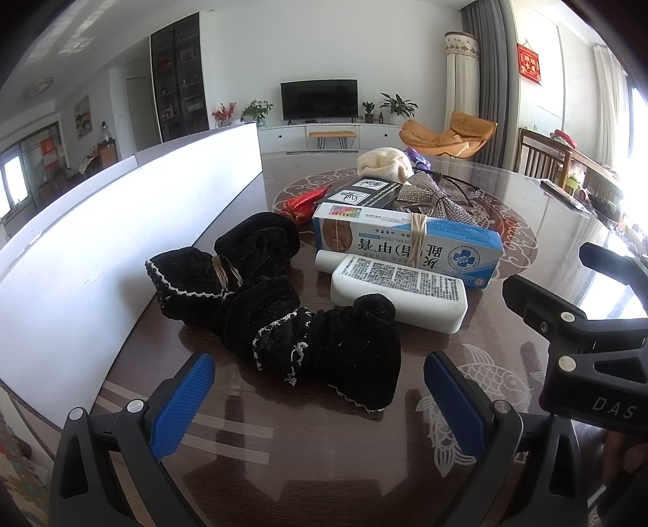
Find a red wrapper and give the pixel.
304,202
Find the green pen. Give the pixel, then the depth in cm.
This image doesn't seem to have a green pen in it.
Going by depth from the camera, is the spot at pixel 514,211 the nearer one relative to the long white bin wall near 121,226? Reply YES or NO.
NO
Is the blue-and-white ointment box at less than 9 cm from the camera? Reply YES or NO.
NO
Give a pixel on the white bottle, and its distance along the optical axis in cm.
399,288, 14.5 cm
